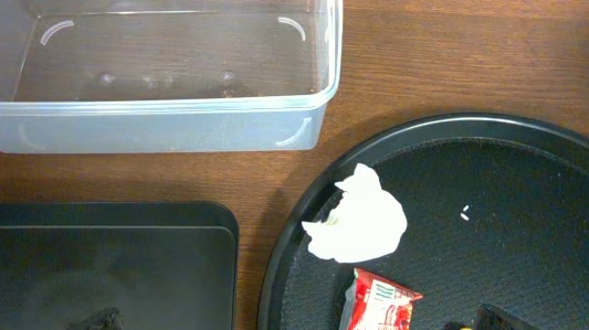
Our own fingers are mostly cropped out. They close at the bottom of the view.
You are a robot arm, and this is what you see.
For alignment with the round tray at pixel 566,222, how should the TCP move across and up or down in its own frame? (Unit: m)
right by 0.224 m and down by 0.077 m

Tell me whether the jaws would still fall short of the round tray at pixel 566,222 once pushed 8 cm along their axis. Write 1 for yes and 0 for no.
1

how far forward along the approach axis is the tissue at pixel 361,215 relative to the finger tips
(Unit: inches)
6.1 in

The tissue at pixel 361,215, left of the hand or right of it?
right

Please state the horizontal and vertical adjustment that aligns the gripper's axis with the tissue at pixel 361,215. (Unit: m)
right by 0.043 m and down by 0.051 m

